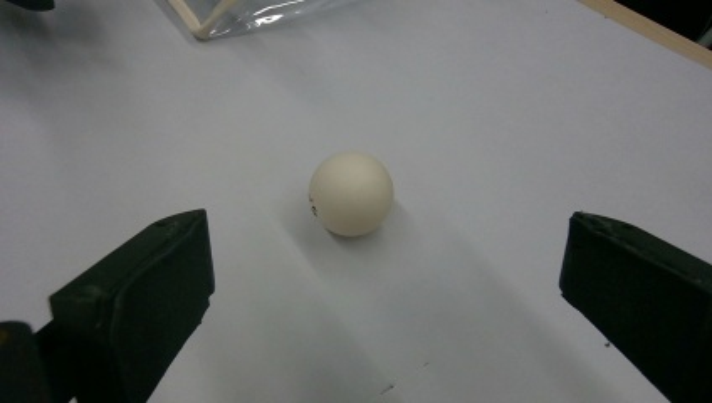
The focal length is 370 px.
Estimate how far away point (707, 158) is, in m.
0.24
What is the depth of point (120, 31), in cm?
26.1
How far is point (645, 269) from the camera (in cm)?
7.0
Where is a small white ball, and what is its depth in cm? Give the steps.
Position in the image: (351, 193)
Edges: (309, 193), (393, 193)
Apparent size = 393 - 309 = 84 px
True size ≈ 3.8 cm
Depth = focal length * true size / apparent size = 370 * 3.8 / 84 = 16.7 cm
